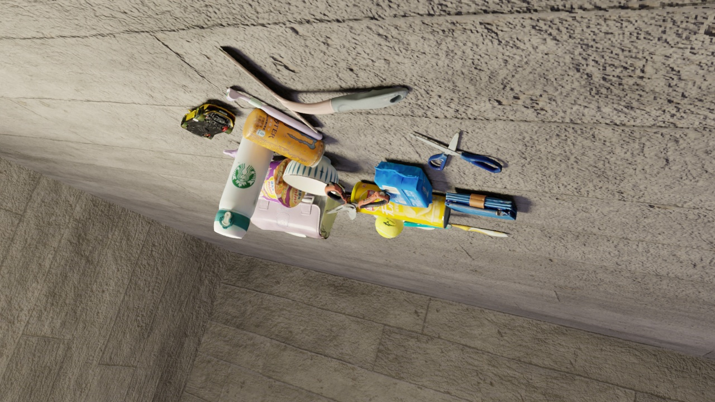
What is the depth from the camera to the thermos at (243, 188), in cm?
95.5
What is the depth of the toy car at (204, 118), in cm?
98.3
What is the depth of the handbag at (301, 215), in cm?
124.1
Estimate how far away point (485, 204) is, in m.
1.020
